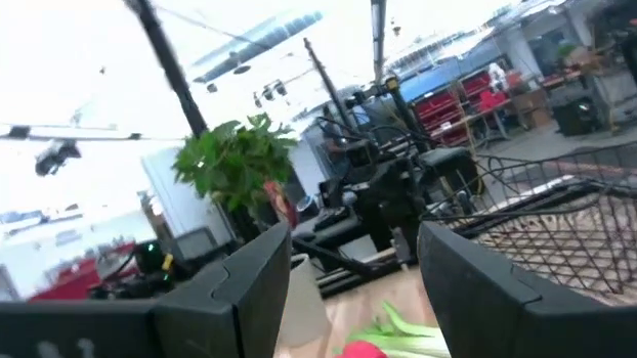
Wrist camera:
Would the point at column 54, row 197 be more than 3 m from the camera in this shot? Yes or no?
Yes
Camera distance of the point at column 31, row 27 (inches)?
Its depth is about 123.2 in.
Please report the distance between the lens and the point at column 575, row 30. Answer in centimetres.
Roughly 453.4 cm.
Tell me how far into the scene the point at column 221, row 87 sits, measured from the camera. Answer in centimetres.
The camera is 477.7 cm from the point at column 221, row 87.
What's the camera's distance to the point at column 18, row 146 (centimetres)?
Approximately 391.1 cm.
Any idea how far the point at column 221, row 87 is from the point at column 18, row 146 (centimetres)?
I get 245.8 cm.
